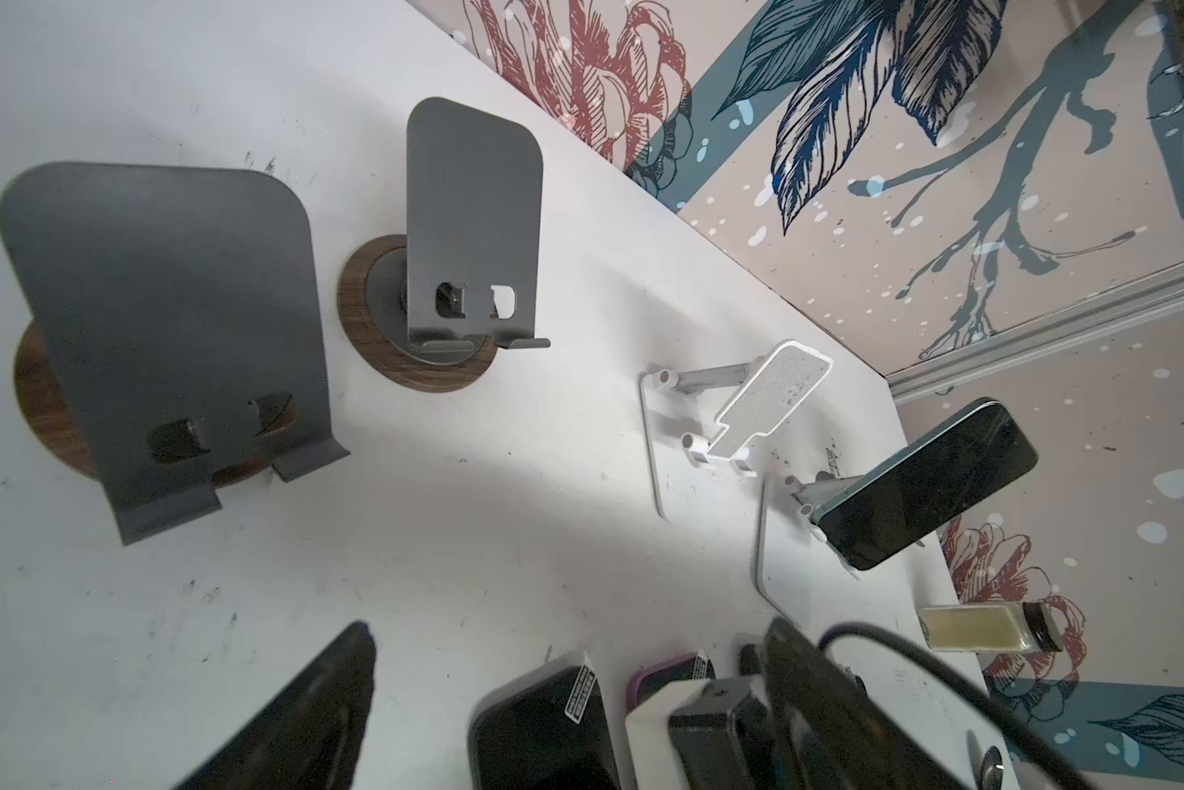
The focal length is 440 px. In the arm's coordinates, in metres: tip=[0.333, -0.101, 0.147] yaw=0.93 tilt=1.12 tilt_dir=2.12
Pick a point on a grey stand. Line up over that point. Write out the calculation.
Grey stand: at (155, 328)
Going straight down, the gripper lands at: (374, 646)
Offset right in the image: about -0.098 m
Offset up in the image: about 0.074 m
Image right, in the arm's axes = (cos(yaw), sin(yaw)) = (cos(0.93), sin(0.93)) = (0.598, 0.802)
Image up, in the arm's axes = (-sin(yaw), cos(yaw)) = (-0.802, 0.598)
Move = offset right * image right + offset up * image up = -0.098 * (0.598, 0.802) + 0.074 * (-0.802, 0.598) = (-0.118, -0.034) m
New position = tip + move = (0.333, -0.101) + (-0.118, -0.034) = (0.215, -0.135) m
Length of the move = sqrt((-0.118)^2 + (-0.034)^2) = 0.123 m
Lined up to begin with (within 0.02 m)? 0.123 >= 0.02, so no
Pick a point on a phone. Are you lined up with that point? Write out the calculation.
Phone: at (927, 478)
Going straight down, the gripper lands at: (374, 646)
Offset right in the image: about 0.338 m
Offset up in the image: about 0.102 m
Image right, in the arm's axes = (cos(yaw), sin(yaw)) = (cos(0.93), sin(0.93)) = (0.598, 0.802)
Image up, in the arm's axes = (-sin(yaw), cos(yaw)) = (-0.802, 0.598)
Move = offset right * image right + offset up * image up = 0.338 * (0.598, 0.802) + 0.102 * (-0.802, 0.598) = (0.120, 0.332) m
New position = tip + move = (0.333, -0.101) + (0.120, 0.332) = (0.453, 0.231) m
Length of the move = sqrt(0.120^2 + 0.332^2) = 0.353 m
Lined up (within 0.02 m)? 0.353 >= 0.02, so no
